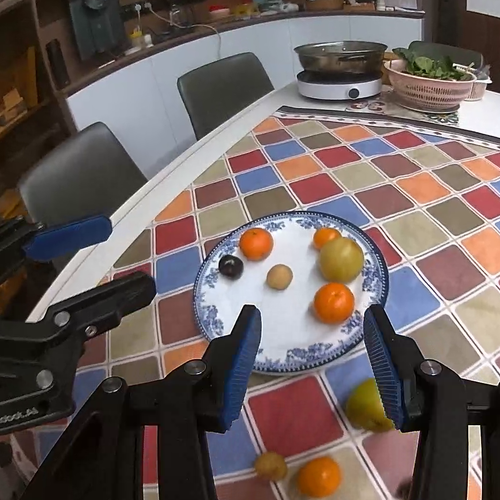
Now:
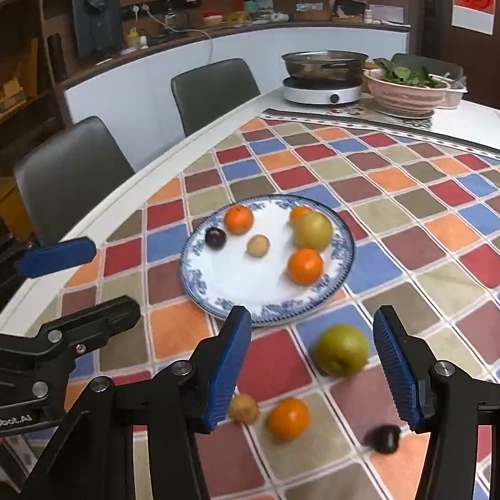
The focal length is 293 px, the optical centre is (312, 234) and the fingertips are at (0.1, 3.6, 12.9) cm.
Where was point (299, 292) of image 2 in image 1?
[328, 333]
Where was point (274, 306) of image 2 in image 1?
[300, 351]
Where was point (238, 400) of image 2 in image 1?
[265, 459]
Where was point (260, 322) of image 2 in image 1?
[285, 371]
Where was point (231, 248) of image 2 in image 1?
[248, 278]
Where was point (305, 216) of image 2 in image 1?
[332, 243]
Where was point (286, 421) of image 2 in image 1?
[317, 481]
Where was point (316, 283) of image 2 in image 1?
[346, 322]
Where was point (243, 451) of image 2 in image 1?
out of view
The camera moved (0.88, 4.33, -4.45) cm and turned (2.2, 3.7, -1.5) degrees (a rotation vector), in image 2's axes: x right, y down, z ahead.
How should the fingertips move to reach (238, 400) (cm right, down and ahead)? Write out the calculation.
In image 1: (265, 459)
Lens distortion: too large to triangulate
Estimated depth ≈ 20.9 cm
Right of the camera ≈ -6.1 cm
Down from the camera ≈ 13.8 cm
Offset = (right, down, depth) - fingertips = (-6.1, 13.8, 20.9) - (0.1, 3.6, 12.9) = (-6.2, 10.2, 8.0) cm
If I closed now, would that point be between the fingertips? no
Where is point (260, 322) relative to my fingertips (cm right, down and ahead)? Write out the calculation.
In image 1: (285, 371)
Lens distortion: too large to triangulate
Estimated depth ≈ 27.7 cm
Right of the camera ≈ -5.1 cm
Down from the camera ≈ 8.7 cm
Offset = (right, down, depth) - fingertips = (-5.1, 8.7, 27.7) - (0.1, 3.6, 12.9) = (-5.2, 5.1, 14.8) cm
If I closed now, would that point be between the fingertips? no
